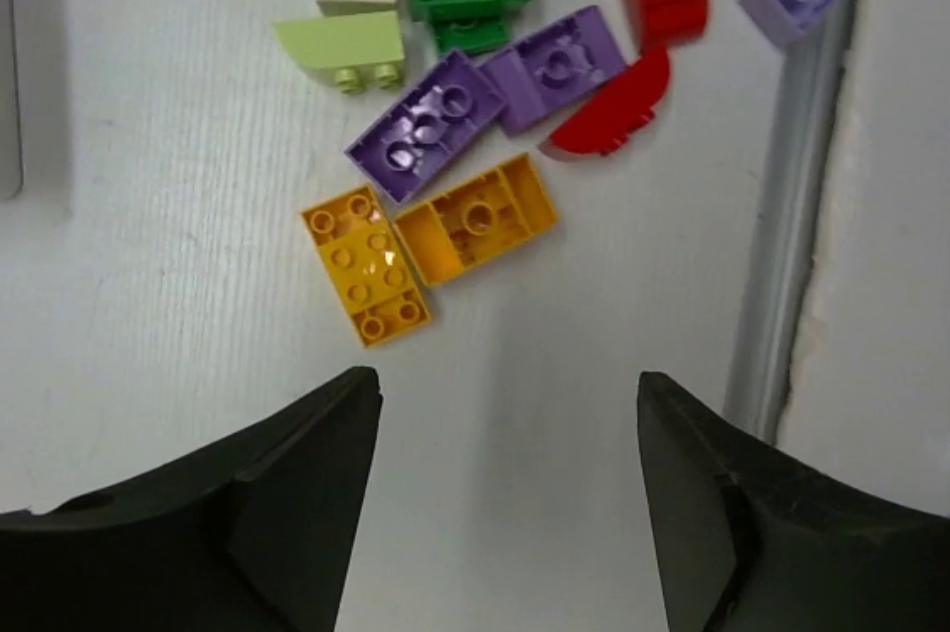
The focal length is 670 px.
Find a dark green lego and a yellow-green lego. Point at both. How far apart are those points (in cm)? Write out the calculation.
Dark green lego: at (475, 36), depth ≈ 27.9 cm
Yellow-green lego: at (347, 51), depth ≈ 25.7 cm
Offset across the image ≈ 5.1 cm
Depth offset = 27.9 - 25.7 = 2.2 cm
Distance = √(offset across the image² + depth offset²) = √(5.1² + 2.2²) = 5.6 cm
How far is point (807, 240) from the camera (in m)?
0.327
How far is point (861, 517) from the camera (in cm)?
6.8
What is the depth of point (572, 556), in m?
0.325
